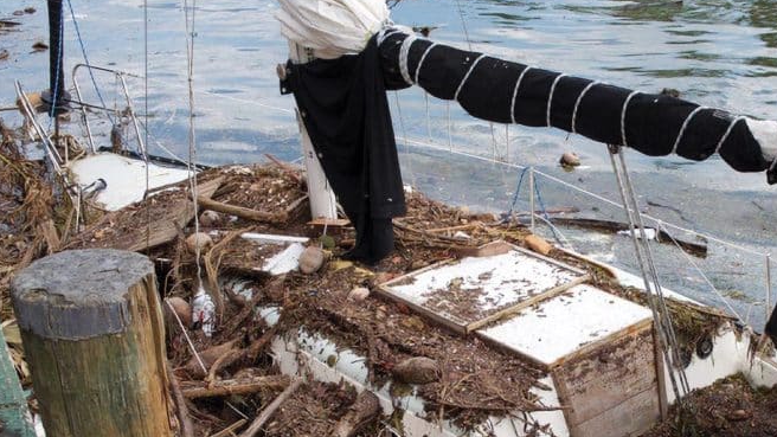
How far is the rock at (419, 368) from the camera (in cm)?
733.6
